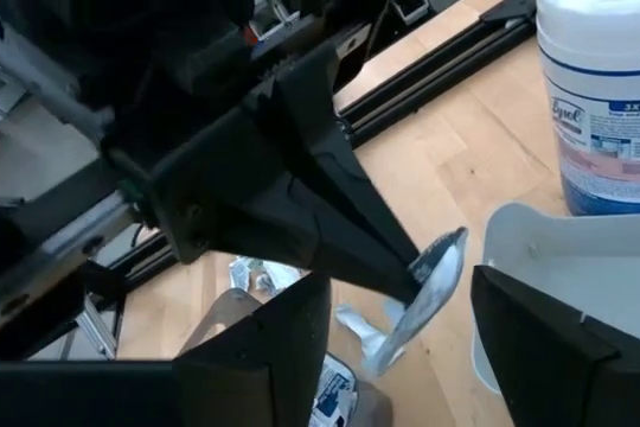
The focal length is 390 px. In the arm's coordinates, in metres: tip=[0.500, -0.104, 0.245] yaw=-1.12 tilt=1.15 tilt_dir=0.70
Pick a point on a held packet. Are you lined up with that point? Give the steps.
Held packet: pixel (427, 291)
Spot straight below the gripper: (411, 294)
Offset right in the picture ≈ 0.006 m
Offset up in the picture ≈ -0.002 m
Picture right, in the arm's axes = (cos(yaw), sin(yaw)) = (cos(-1.12), sin(-1.12)) = (0.436, -0.900)
Picture up, in the arm's axes = (-sin(yaw), cos(yaw)) = (0.900, 0.436)
Move = offset right × picture right + offset up × picture up = 0.006 × (0.436, -0.900) + (-0.002) × (0.900, 0.436) = (0.001, -0.006) m
New position = tip + move = (0.500, -0.104) + (0.001, -0.006) = (0.501, -0.110) m
Length of the move = √(0.001² + (-0.006)²) = 0.006 m
Lined up (within 0.02 m)? 0.006 < 0.02, so yes
